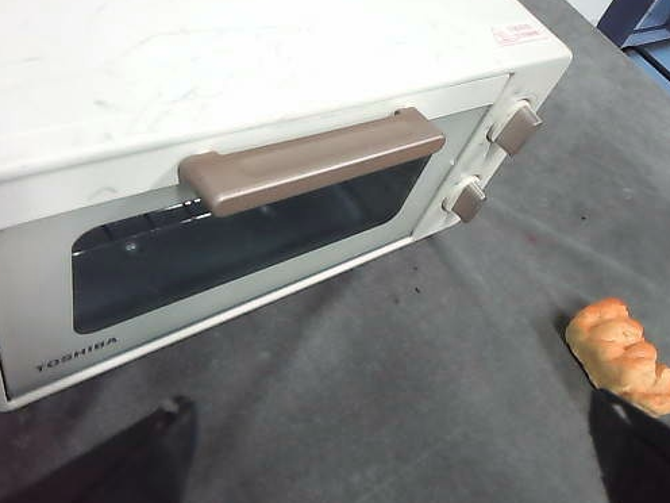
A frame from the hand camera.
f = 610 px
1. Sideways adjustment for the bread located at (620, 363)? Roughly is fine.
Right: 18 cm
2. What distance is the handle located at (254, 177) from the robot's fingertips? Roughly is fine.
Around 15 cm
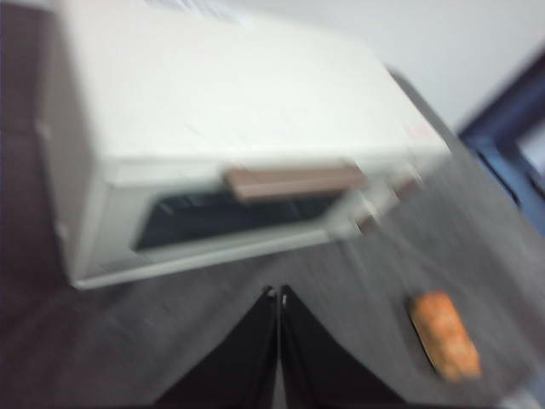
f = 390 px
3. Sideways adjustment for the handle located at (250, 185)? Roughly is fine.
Left: 2 cm
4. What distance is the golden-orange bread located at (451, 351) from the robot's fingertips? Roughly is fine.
Around 43 cm
